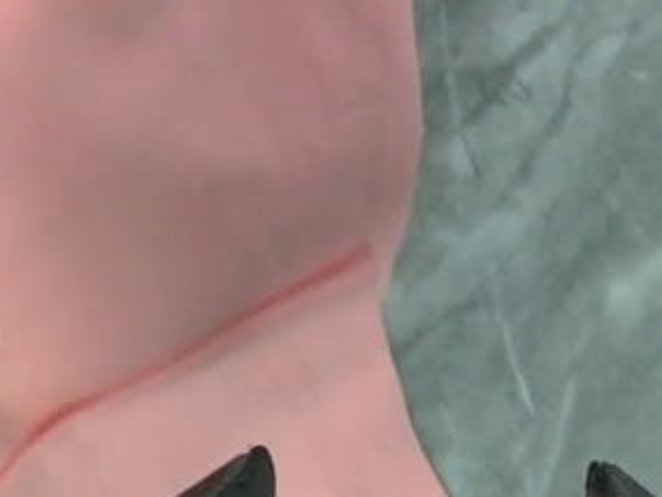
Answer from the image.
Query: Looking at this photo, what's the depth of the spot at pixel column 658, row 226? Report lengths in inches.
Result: 9.4 in
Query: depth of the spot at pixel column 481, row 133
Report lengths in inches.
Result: 8.4 in
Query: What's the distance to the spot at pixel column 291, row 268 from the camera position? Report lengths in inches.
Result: 8.2 in
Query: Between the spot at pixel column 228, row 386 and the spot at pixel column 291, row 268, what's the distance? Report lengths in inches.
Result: 1.2 in
